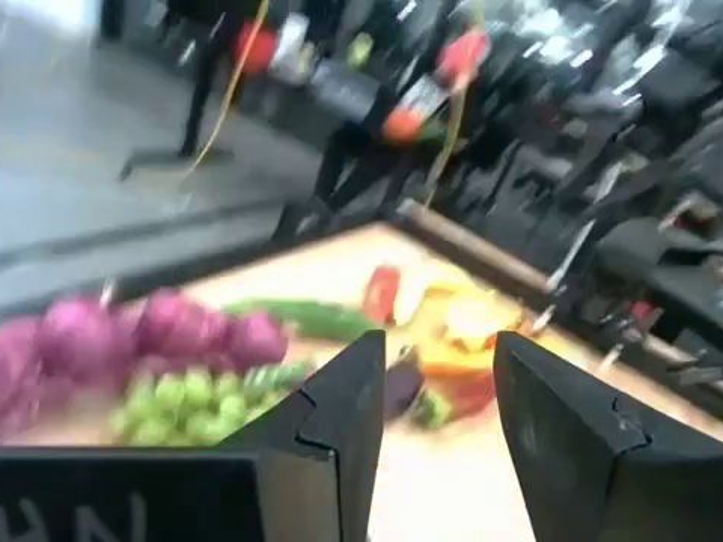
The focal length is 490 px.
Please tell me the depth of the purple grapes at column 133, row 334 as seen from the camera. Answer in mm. 356 mm or so.
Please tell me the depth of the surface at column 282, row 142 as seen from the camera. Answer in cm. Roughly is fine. 325 cm or so.
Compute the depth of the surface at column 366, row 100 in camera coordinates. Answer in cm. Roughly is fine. 276 cm or so.
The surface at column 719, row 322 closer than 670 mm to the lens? no
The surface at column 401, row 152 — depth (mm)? Its depth is about 2724 mm.
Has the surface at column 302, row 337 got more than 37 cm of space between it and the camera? yes
